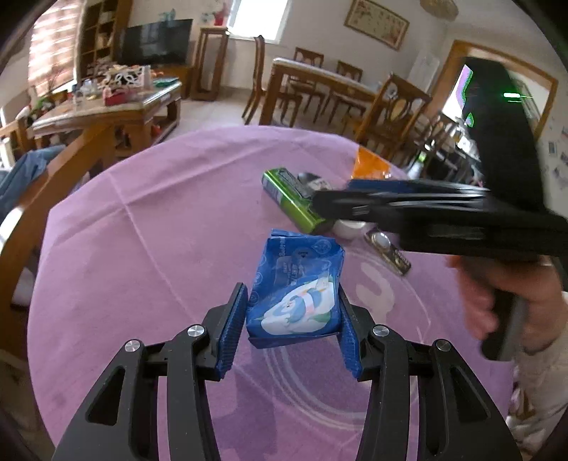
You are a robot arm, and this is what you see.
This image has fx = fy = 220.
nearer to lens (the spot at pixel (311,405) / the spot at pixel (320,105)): The spot at pixel (311,405).
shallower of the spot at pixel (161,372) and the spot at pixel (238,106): The spot at pixel (161,372).
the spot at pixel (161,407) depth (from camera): 8.3 cm.
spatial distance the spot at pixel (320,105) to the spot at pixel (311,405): 289.9 cm.
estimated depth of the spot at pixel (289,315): 10.1 cm.
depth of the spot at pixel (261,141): 28.8 cm.
